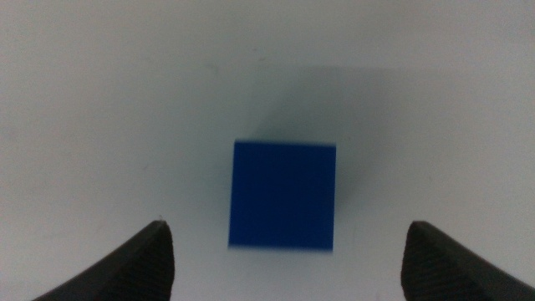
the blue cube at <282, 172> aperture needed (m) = 0.048
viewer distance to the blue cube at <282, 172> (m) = 0.178
